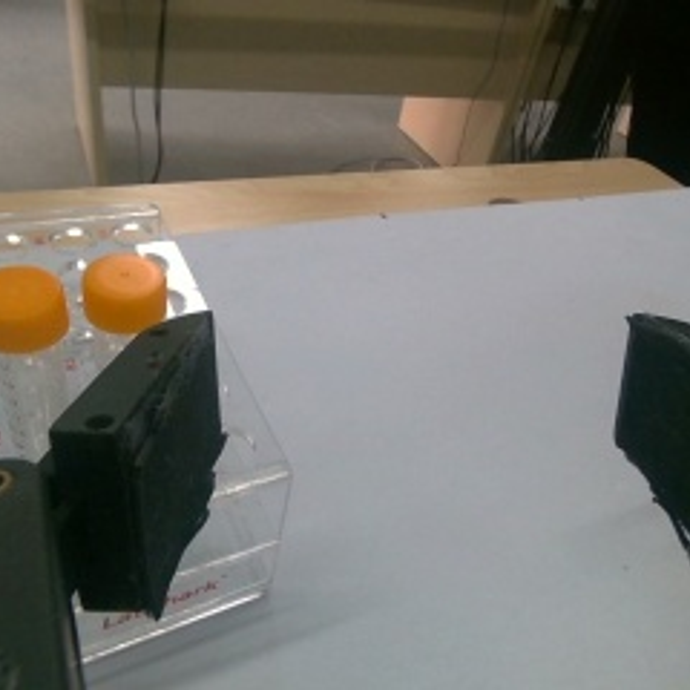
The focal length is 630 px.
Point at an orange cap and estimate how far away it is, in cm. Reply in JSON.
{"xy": [15, 294], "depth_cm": 14.4}
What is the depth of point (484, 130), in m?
1.867
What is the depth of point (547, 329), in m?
0.386
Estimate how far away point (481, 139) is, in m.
1.884
